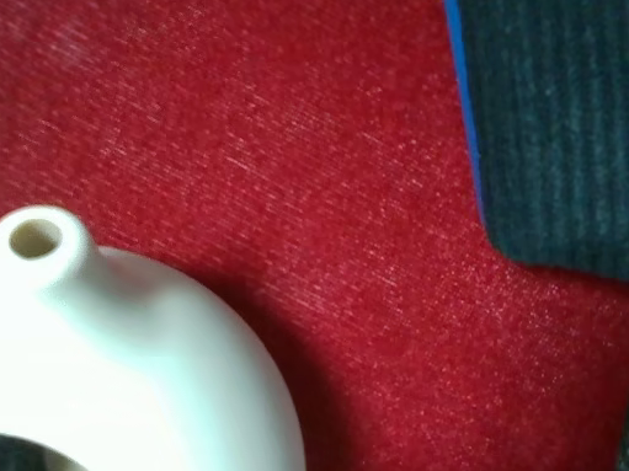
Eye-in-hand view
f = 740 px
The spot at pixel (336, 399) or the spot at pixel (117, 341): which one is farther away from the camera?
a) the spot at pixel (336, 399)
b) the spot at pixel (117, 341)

a) the spot at pixel (336, 399)

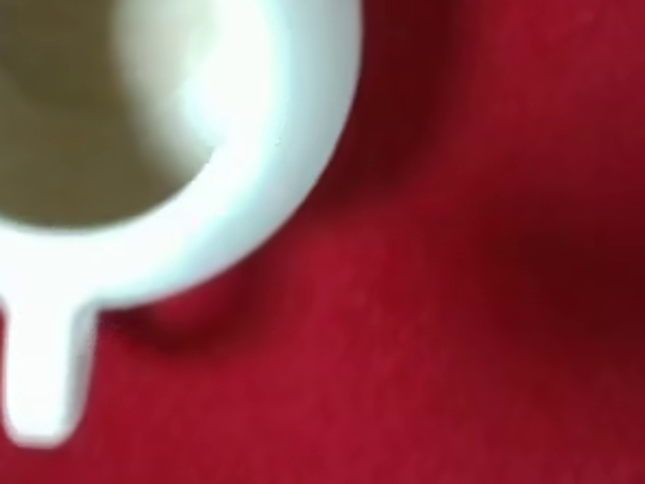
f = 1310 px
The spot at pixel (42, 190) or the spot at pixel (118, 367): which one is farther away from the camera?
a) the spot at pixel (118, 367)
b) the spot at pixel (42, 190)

a) the spot at pixel (118, 367)

